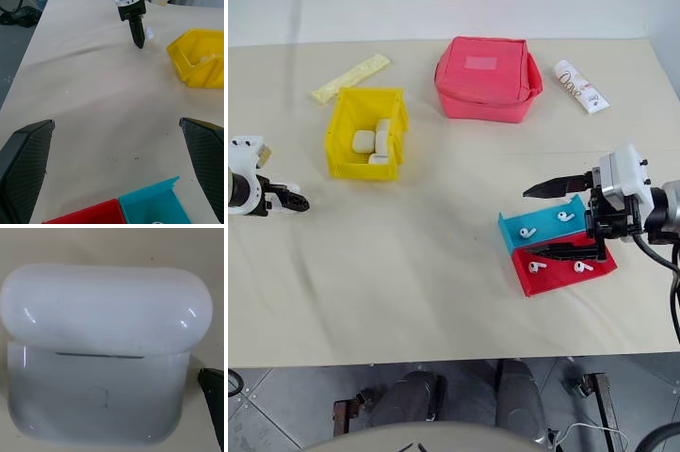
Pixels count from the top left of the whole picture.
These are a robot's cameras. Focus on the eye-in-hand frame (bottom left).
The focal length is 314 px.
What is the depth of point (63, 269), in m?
0.077
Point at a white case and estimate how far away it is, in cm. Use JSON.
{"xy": [102, 353], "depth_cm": 7.8}
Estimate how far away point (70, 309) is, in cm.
7.2
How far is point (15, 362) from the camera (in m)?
0.087
